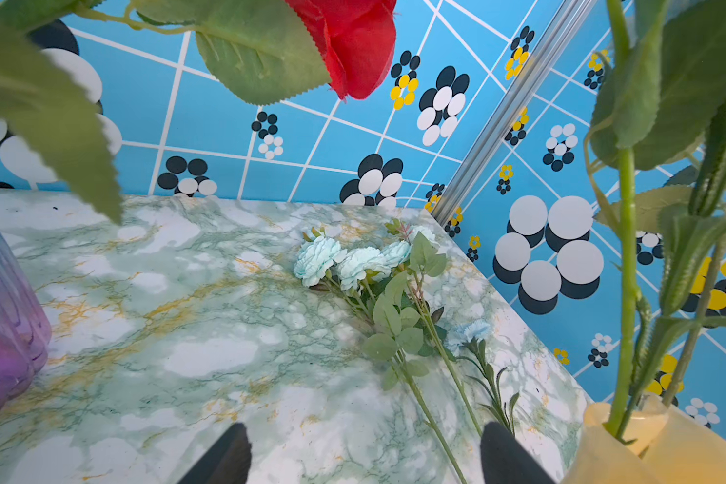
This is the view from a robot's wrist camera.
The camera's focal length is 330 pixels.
[INFO] fingertips to the red rose at x=345, y=9: left by 0.6 centimetres; up by 11.2 centimetres; forward by 10.3 centimetres
[INFO] side shift to align with the pale blue ruffled carnation at x=364, y=259: right by 0.8 centimetres
[INFO] remaining end effector advance to the pale blue ruffled carnation at x=364, y=259: 33.9 centimetres
[INFO] side offset from the jaws to the bloom at x=319, y=253: left by 5.2 centimetres
